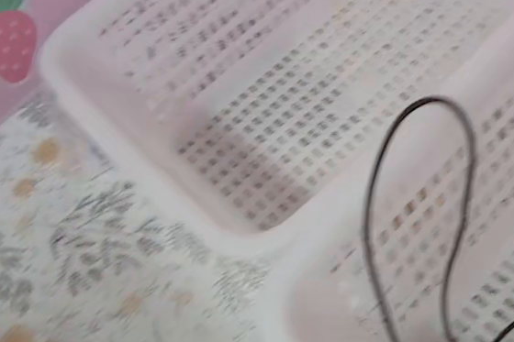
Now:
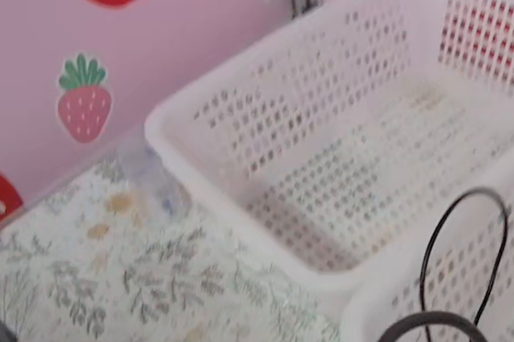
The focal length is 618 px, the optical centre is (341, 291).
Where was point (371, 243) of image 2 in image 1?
[329, 177]
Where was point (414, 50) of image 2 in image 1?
out of view
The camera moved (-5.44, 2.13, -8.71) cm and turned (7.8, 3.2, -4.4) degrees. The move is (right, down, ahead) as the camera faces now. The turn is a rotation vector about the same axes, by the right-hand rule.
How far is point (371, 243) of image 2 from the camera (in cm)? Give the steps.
In image 1: (329, 177)
Lens distortion: small, but non-square pixels can throw off triangulation
Depth: about 53.7 cm
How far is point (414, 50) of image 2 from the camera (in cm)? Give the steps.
In image 1: out of view, so can't triangulate
Depth: about 65.9 cm
